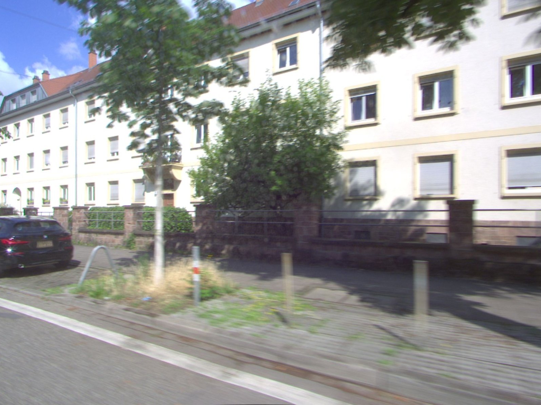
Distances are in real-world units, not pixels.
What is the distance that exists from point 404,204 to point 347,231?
252 centimetres

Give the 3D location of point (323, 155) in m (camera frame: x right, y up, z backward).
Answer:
(1.89, 1.64, -12.04)

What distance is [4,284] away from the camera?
22.8ft

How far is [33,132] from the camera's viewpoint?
29352mm

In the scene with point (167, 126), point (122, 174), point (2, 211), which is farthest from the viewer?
point (122, 174)

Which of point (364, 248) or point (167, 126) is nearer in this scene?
point (167, 126)

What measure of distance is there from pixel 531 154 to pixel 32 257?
15252mm

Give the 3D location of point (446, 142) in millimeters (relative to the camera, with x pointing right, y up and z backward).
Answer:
(6518, 2124, -12689)

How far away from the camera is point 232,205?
1519 cm

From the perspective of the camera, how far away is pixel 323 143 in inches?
535

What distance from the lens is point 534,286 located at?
6.45 m

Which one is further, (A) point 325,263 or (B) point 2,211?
(B) point 2,211

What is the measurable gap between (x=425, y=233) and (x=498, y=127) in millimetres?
4252

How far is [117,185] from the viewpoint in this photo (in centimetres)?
2270

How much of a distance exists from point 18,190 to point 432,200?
3469cm

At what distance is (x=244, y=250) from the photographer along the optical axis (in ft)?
32.1

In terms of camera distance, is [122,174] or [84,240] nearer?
[84,240]

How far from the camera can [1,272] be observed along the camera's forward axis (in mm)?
7581

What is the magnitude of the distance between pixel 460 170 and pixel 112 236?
530 inches

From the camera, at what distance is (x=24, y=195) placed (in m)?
29.2

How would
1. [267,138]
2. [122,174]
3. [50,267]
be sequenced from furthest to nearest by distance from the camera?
[122,174] > [267,138] > [50,267]

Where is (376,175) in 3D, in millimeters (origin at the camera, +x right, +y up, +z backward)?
(4401, 1075, -14047)

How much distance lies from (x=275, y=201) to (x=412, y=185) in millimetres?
6083
